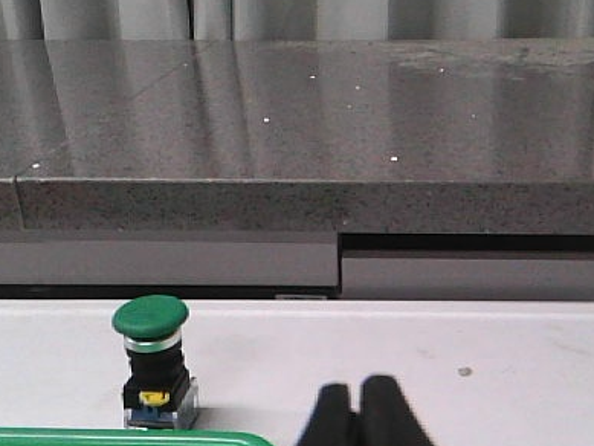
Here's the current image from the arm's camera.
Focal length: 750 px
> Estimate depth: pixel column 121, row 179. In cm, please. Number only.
53.5
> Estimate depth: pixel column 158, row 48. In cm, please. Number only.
98.2
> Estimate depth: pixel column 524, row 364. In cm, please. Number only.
46.8
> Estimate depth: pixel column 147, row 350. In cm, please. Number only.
39.2
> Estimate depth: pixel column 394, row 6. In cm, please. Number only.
95.6
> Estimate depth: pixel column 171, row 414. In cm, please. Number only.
40.2
